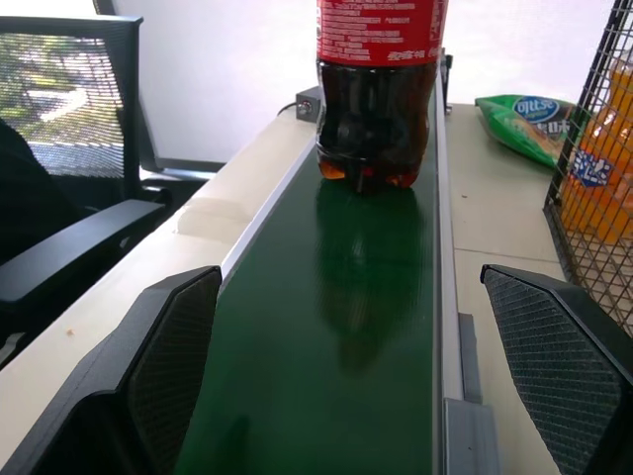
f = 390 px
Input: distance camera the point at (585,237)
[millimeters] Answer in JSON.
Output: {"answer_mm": 292}
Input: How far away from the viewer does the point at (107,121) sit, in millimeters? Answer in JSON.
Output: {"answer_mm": 675}
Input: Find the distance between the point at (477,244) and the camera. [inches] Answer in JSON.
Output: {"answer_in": 11.8}
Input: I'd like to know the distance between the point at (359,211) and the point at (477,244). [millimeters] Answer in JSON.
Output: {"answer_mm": 146}
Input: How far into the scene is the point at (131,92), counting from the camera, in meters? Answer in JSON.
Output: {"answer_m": 0.631}
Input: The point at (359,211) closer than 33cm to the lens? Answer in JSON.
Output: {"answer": true}
